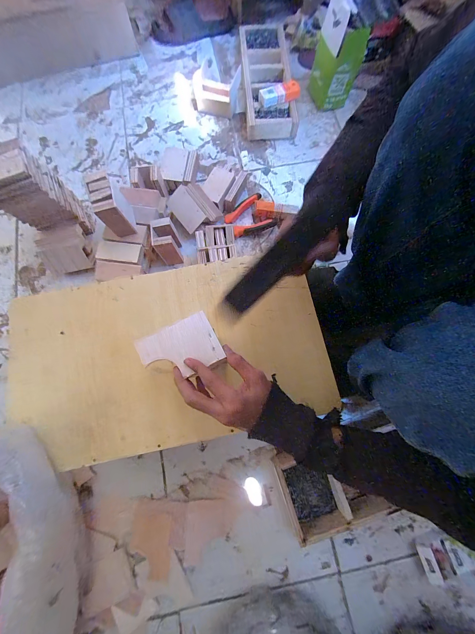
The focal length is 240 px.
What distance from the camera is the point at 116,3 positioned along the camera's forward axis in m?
0.664

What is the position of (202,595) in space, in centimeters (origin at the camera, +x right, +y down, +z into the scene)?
(-6.4, 50.5, 43.6)

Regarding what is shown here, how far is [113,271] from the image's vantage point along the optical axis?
50.9cm

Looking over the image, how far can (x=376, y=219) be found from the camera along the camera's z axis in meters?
0.371

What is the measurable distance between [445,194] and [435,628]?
69.4 cm

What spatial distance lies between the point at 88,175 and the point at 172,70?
42.8 centimetres

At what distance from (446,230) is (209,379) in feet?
1.332

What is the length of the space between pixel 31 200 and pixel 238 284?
0.432 metres

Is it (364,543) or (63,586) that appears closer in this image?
(63,586)

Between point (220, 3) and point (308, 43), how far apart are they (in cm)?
30.3

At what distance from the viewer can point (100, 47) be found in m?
0.769

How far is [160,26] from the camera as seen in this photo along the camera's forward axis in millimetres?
754

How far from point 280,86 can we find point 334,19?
15.5cm

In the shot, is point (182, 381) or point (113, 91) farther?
point (113, 91)

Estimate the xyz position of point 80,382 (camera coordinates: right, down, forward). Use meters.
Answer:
(-0.262, 0.109, 0.400)

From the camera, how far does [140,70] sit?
0.720 m

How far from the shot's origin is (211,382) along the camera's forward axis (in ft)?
0.971

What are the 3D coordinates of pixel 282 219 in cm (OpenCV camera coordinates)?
(11.1, -23.9, 59.1)

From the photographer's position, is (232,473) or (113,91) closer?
(232,473)

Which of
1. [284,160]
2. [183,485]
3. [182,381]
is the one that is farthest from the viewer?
[284,160]

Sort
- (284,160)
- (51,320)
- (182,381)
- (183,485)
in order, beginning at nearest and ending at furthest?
(182,381) → (51,320) → (183,485) → (284,160)

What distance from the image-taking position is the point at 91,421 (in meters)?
0.388

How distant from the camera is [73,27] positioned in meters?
0.695
